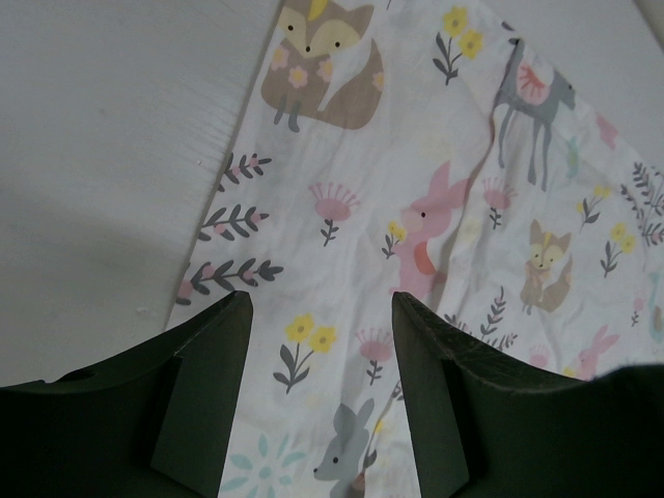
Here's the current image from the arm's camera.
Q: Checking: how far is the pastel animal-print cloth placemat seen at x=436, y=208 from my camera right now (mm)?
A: roughly 217 millimeters
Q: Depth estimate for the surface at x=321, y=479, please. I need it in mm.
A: roughly 214 millimeters
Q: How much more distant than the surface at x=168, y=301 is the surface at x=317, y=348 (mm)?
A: roughly 36 millimeters
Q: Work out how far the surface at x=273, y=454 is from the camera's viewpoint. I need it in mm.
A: roughly 198 millimeters
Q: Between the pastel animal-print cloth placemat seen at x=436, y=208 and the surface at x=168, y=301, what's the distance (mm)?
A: roughly 140 millimeters
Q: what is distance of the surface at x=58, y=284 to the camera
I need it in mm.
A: roughly 145 millimeters
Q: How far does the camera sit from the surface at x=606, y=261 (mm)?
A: roughly 300 millimeters
